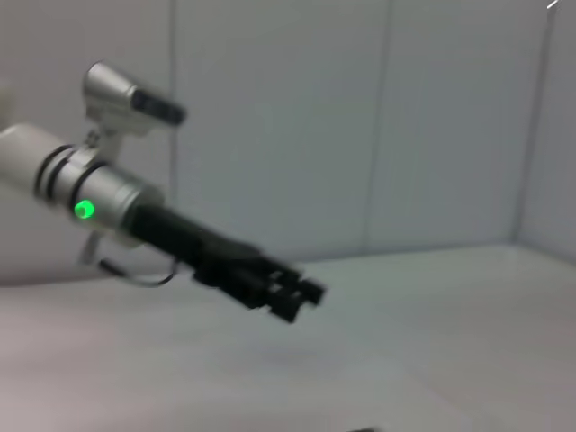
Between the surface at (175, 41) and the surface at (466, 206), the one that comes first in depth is the surface at (175, 41).
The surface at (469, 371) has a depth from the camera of 26.8 in.
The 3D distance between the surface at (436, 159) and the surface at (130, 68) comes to 24.6 in.
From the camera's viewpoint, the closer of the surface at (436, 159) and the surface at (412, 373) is the surface at (412, 373).
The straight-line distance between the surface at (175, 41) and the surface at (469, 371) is 24.3 in.
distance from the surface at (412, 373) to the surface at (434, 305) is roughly 10.1 in
